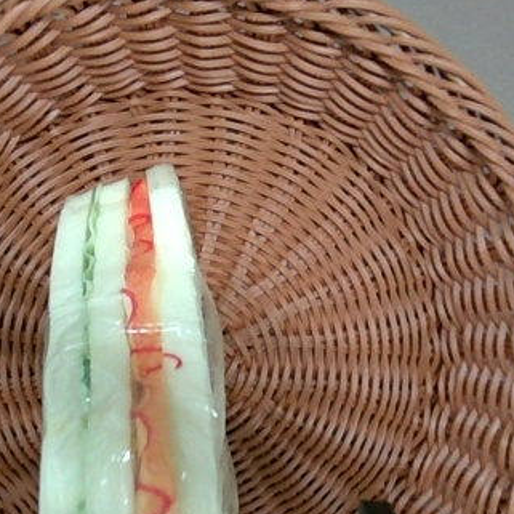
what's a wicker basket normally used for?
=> It's normally used for holding or carrying things like food.
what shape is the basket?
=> Round, with raised sides
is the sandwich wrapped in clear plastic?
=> Yes, it's in clear plastic wrap.
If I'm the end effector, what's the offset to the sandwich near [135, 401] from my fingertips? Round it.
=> left: 1 inch, up: 1 inch, forward: 1 inch
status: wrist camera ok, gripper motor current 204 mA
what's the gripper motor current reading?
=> 204 mA
